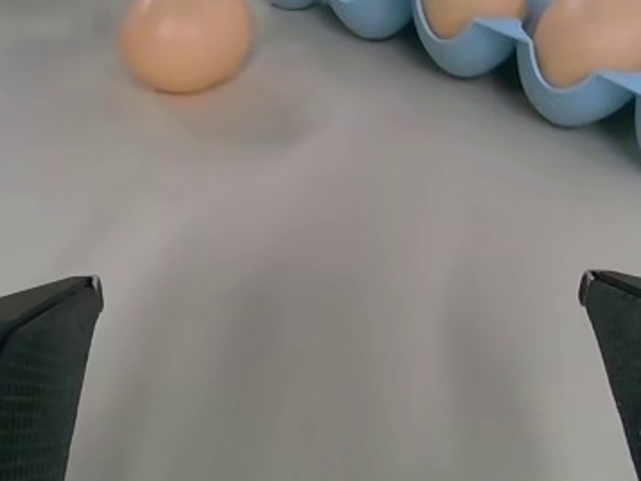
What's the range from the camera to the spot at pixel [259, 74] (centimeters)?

roughly 27 cm

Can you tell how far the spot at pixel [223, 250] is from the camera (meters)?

roughly 0.19 m

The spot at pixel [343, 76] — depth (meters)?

roughly 0.28 m

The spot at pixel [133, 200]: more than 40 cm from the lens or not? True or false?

false

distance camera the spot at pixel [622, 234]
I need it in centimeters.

roughly 22 cm

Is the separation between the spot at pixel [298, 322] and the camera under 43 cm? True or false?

true

